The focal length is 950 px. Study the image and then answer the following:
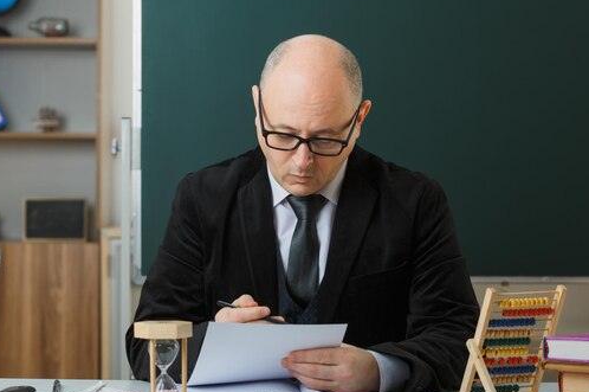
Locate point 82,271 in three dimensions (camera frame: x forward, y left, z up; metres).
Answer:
(4.10, 0.92, -0.33)

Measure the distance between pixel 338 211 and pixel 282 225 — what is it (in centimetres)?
14

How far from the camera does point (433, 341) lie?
6.30 ft

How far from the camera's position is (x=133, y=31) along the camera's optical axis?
338cm

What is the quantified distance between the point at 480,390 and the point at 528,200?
70.7 inches

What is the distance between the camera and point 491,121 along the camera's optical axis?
346 cm

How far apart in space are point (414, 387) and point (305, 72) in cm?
70

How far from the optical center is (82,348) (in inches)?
161

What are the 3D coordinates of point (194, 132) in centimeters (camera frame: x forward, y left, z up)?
(339, 36, 23)

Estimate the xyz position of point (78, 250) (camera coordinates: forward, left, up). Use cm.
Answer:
(410, 94, -24)

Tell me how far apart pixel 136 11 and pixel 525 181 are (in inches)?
60.0

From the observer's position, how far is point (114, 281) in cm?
405

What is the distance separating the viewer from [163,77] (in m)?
3.38

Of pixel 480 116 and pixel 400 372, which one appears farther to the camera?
pixel 480 116

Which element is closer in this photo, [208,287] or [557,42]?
[208,287]

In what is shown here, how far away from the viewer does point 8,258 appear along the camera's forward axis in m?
4.09

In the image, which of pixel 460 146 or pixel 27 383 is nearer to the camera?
pixel 27 383

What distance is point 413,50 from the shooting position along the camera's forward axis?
3.44m

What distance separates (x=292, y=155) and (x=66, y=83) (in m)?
2.77

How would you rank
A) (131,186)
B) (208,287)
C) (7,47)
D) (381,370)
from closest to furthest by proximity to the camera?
1. (381,370)
2. (208,287)
3. (131,186)
4. (7,47)

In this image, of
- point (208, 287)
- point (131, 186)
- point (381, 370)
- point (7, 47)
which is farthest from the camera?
point (7, 47)

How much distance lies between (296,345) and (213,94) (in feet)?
6.14

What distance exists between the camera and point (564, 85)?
348cm
